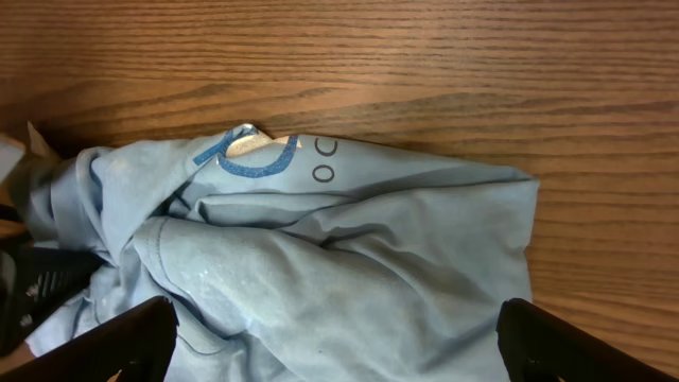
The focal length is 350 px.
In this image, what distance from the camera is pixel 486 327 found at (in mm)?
203

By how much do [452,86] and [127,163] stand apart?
0.700 feet

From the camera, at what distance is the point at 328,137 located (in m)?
0.23

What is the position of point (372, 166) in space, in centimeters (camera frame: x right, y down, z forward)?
(2.3, -1.5, 21.5)

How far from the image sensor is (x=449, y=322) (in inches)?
7.91

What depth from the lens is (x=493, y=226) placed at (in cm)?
20.6

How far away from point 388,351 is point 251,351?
9.9cm

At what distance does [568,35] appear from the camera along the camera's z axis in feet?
0.61

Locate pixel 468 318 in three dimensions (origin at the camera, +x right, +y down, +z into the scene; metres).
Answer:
(0.078, 0.077, 0.202)

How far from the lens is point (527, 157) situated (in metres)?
0.20

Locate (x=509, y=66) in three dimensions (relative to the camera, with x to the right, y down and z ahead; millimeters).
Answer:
(98, -70, 194)

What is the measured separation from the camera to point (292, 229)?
22.4 centimetres

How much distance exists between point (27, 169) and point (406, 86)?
278 millimetres

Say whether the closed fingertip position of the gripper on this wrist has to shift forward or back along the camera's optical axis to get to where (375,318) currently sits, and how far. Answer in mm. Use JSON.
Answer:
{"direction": "forward", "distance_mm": 115}

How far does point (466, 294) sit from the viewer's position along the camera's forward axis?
0.674 feet

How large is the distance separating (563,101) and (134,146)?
0.27m

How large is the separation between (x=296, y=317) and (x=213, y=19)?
0.20 metres

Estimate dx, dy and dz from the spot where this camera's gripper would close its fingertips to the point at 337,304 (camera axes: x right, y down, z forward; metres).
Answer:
(0.001, 0.035, 0.116)

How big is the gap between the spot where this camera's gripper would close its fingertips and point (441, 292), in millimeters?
127

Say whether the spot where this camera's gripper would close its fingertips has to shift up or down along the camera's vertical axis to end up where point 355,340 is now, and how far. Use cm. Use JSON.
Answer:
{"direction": "down", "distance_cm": 6.1}

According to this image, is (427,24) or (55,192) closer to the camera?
(427,24)

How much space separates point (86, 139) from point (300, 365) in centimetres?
23.2

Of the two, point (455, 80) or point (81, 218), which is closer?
point (455, 80)

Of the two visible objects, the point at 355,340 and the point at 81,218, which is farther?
the point at 81,218

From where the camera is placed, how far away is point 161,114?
24.5 cm
